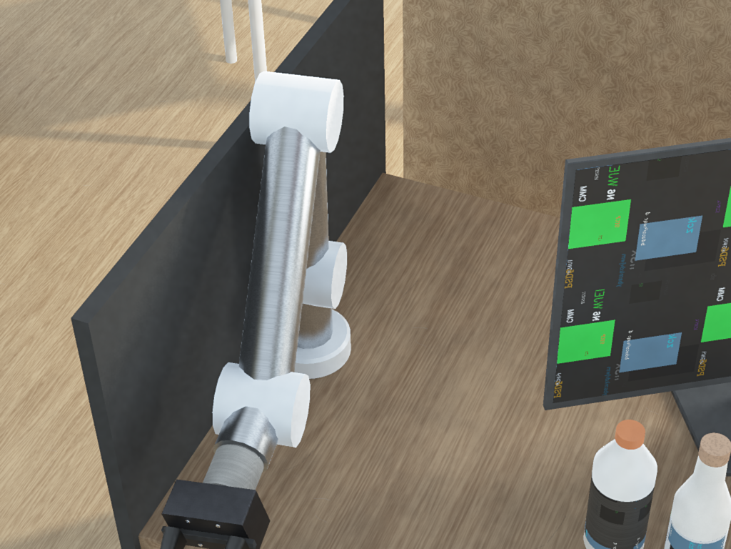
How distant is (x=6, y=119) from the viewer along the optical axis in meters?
3.476

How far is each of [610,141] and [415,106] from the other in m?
0.303

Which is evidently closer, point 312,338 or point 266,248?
point 266,248

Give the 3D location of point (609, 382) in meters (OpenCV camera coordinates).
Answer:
(0.280, 0.123, 1.671)

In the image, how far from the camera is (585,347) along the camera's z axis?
162.5 cm

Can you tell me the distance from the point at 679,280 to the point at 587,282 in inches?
4.18

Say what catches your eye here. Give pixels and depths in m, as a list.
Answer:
- bottle (620, 491): 1.528 m

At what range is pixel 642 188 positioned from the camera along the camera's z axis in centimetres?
148.0

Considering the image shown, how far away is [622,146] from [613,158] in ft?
2.144

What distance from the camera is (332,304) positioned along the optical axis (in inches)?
68.79

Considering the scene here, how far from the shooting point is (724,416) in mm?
1756

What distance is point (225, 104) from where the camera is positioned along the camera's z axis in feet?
11.493

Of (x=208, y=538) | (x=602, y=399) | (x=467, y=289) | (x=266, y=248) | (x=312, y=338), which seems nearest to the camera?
(x=208, y=538)

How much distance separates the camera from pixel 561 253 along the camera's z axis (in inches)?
59.89

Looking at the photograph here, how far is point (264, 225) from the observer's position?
5.203 feet

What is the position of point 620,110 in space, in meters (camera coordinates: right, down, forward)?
(0.358, -0.230, 2.047)

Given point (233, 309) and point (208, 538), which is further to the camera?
point (233, 309)

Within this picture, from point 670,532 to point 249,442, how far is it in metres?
0.449
